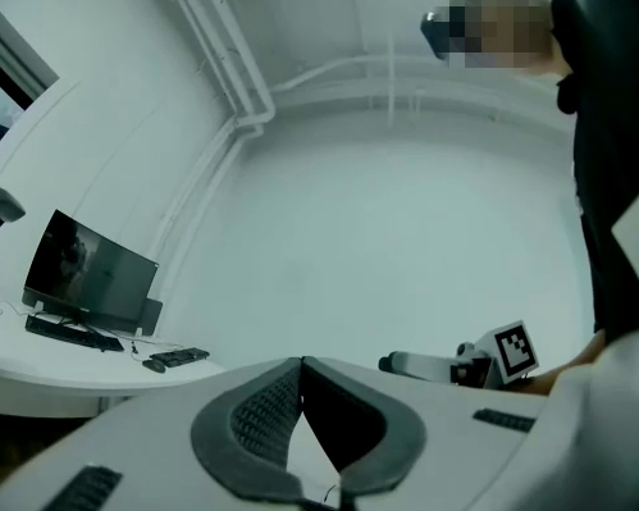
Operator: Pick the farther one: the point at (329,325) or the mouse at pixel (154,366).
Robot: point at (329,325)
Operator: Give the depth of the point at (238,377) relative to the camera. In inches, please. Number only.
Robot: 3.0
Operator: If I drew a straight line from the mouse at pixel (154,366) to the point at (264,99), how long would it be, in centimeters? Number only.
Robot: 204.1
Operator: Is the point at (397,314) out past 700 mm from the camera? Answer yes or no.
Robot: Yes.
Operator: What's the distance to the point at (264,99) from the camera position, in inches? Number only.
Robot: 55.5
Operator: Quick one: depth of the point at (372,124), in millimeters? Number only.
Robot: 1780
